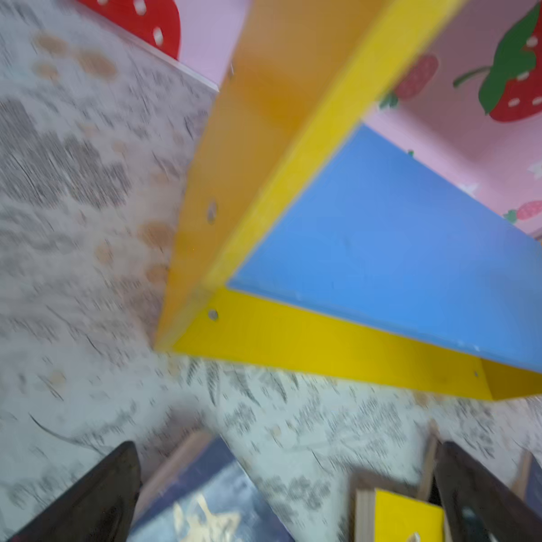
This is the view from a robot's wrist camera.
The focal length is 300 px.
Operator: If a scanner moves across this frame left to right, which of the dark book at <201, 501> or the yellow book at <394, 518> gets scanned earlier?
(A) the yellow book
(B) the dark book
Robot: B
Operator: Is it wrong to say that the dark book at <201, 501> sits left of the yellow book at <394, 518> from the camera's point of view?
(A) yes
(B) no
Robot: B
